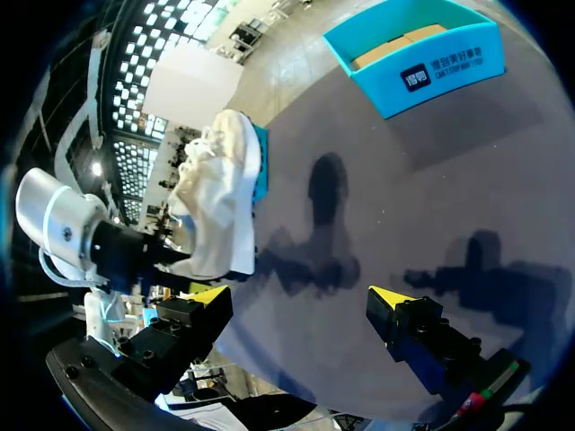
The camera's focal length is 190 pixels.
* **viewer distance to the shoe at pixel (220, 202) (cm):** 23.1
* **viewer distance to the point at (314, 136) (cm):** 49.3
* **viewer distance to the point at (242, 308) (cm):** 61.6
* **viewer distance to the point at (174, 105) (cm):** 414.9
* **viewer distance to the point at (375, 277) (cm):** 31.0
